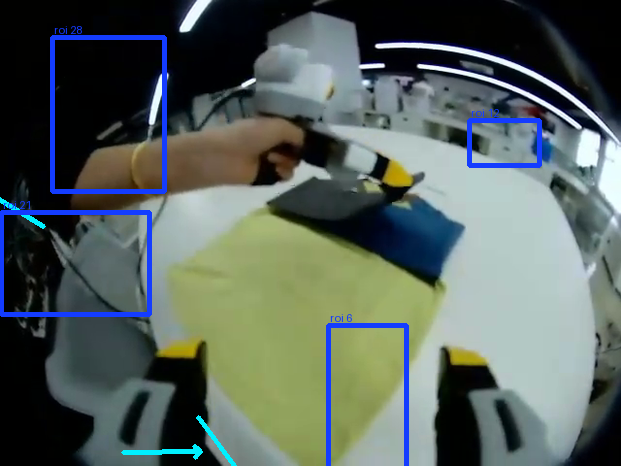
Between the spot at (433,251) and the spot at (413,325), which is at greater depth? the spot at (433,251)
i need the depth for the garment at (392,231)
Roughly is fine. 292 mm
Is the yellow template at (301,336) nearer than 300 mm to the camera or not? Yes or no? yes
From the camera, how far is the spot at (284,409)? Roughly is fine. 141 mm
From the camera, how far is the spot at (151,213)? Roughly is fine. 555 mm
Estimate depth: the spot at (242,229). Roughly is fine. 355 mm
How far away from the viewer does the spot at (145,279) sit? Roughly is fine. 300 mm
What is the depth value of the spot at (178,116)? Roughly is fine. 3459 mm
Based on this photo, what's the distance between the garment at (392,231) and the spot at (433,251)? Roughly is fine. 70 mm
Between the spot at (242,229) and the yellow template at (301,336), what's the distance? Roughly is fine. 237 mm
